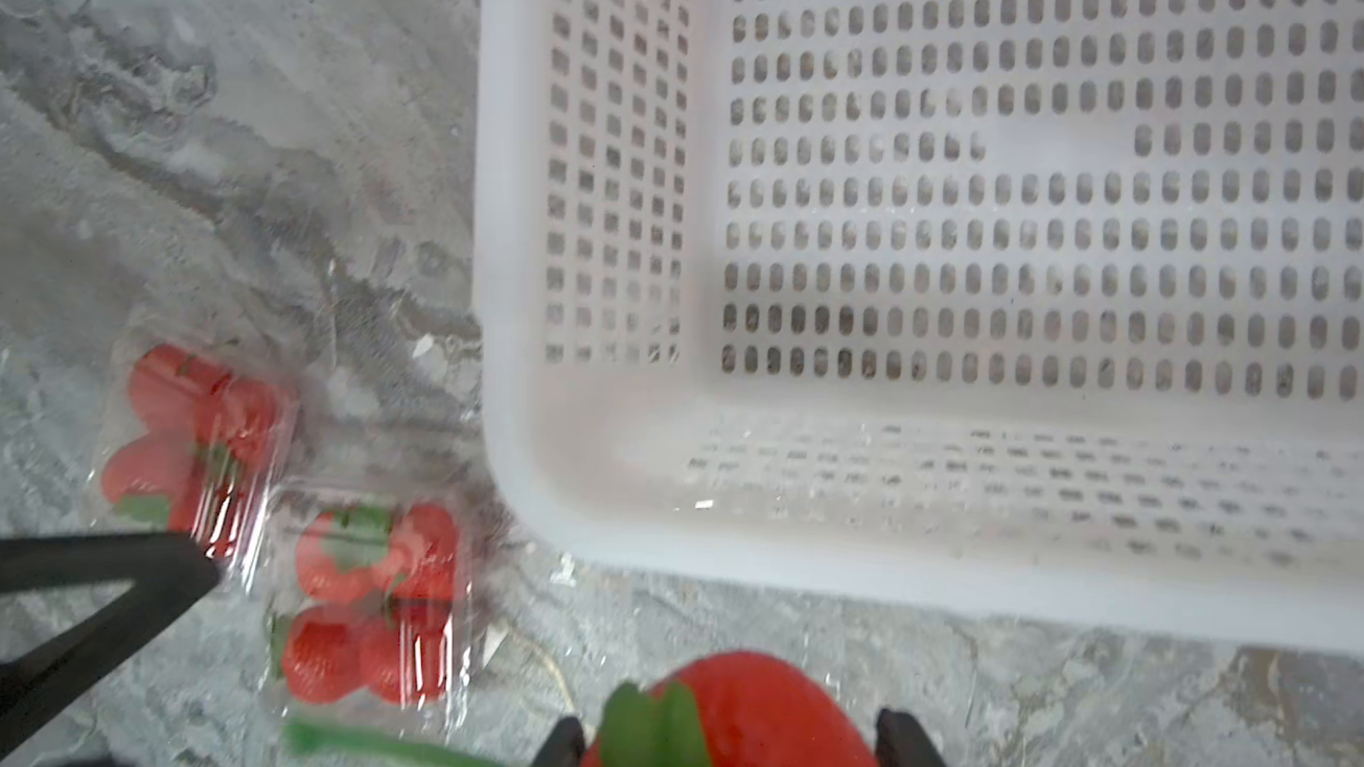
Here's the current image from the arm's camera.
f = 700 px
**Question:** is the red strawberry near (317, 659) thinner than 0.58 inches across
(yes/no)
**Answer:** No

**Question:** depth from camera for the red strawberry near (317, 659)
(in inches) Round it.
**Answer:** 12 inches

